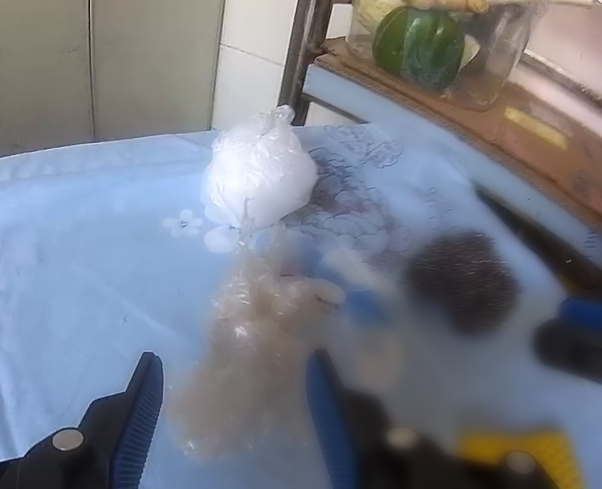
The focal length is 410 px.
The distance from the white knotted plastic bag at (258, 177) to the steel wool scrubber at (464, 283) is 4.9 inches.
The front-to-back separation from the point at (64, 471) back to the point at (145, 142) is 7.9 inches.
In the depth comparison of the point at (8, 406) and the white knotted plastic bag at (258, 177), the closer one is the point at (8, 406).
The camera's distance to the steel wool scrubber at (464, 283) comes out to 8.3 inches.
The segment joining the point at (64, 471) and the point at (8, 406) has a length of 4.1 inches.
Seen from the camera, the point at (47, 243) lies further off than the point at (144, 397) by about 3.9 inches.
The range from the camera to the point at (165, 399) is 6.1 inches.
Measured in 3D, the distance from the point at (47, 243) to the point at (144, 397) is 5.7 inches.
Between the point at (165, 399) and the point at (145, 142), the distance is 7.0 inches.
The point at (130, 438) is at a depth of 3.0 inches.
